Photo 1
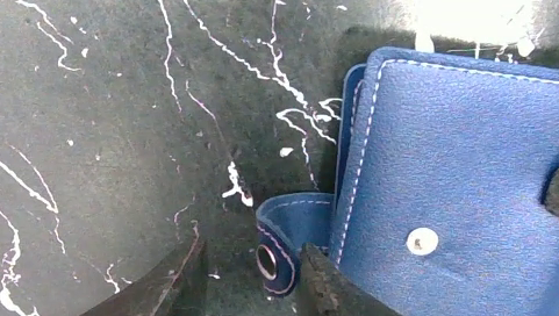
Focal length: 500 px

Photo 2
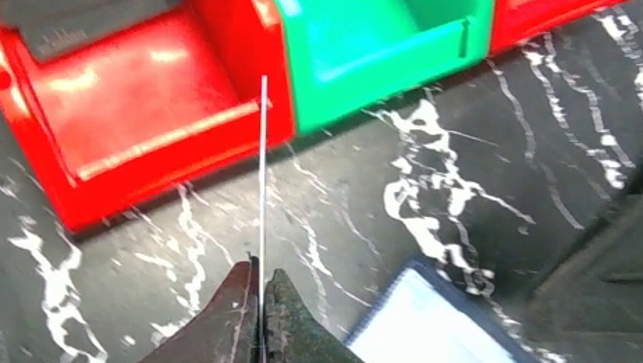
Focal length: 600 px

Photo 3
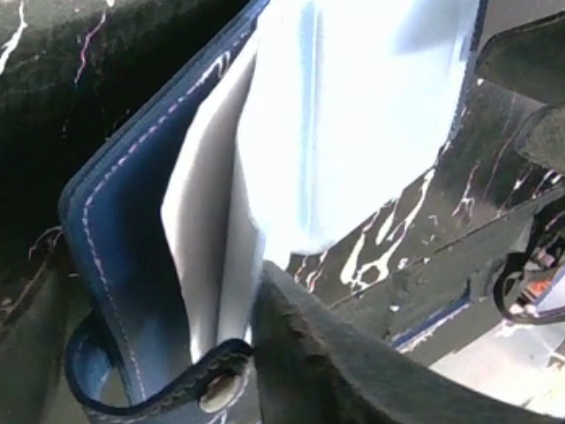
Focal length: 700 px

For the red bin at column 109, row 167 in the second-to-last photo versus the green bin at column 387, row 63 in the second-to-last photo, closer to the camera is the red bin.
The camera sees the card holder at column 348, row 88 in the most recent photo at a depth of eighteen centimetres.
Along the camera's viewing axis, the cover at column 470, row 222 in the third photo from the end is fourteen centimetres out.
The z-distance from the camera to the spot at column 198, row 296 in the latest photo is fourteen centimetres.
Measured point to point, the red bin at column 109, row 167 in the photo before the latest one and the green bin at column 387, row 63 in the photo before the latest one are fifteen centimetres apart.
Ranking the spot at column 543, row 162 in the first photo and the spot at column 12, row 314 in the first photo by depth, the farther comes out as the spot at column 12, row 314 in the first photo.
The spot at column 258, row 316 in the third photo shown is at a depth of ten centimetres.
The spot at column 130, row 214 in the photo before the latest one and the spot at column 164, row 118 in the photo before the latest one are five centimetres apart.
